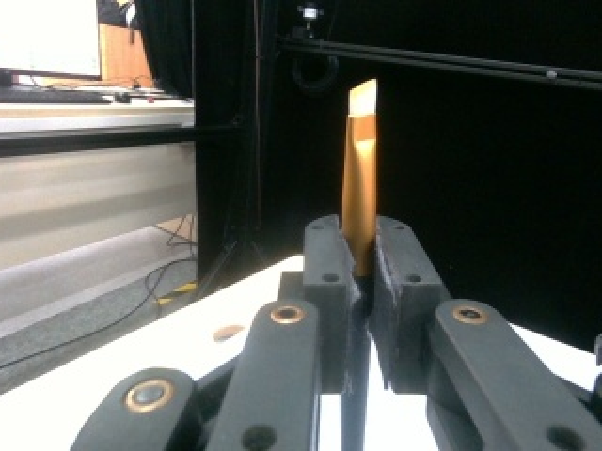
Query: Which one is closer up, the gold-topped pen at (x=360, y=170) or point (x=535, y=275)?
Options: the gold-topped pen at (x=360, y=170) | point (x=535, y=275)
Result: the gold-topped pen at (x=360, y=170)
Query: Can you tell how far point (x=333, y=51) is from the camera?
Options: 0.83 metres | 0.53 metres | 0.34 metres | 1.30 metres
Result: 1.30 metres
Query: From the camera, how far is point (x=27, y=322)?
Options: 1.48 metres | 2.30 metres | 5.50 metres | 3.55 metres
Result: 1.48 metres
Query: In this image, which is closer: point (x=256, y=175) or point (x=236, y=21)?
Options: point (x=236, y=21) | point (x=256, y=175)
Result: point (x=236, y=21)
